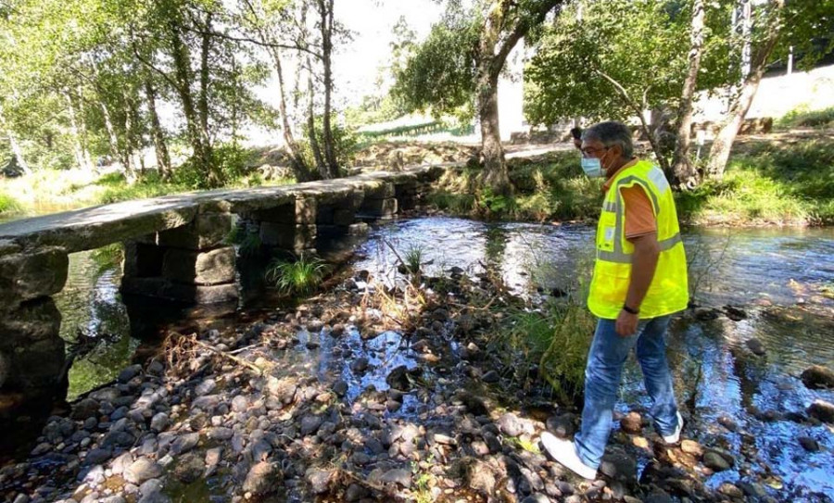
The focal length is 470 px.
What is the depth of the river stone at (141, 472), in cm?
308.0
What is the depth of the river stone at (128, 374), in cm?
455.5
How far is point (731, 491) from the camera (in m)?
2.80
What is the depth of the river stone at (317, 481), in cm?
293.4
